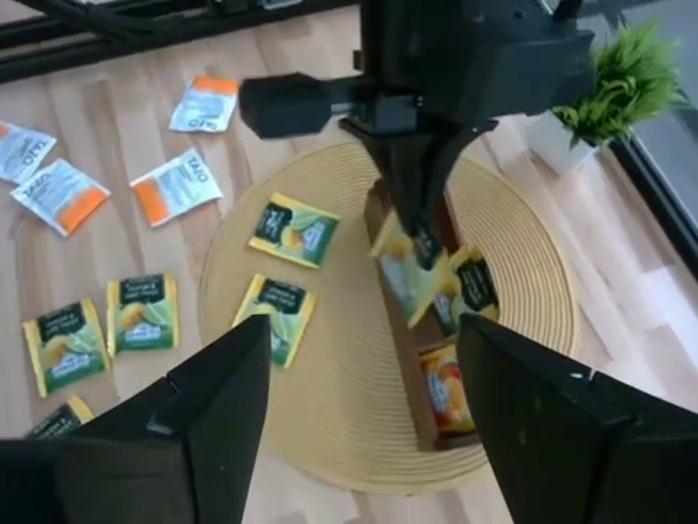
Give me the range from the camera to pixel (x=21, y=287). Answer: That's 45.0 cm.
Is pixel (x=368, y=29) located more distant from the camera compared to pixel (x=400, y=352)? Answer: No.
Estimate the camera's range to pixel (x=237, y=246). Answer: The depth is 48.0 cm.
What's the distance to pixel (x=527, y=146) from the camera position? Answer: It's 55.2 cm away.
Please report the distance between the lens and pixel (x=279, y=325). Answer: Estimated at 44.7 cm.
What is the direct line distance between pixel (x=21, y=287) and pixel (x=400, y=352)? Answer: 37.5 cm or so.
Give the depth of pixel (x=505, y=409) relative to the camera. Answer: Approximately 9.1 cm.
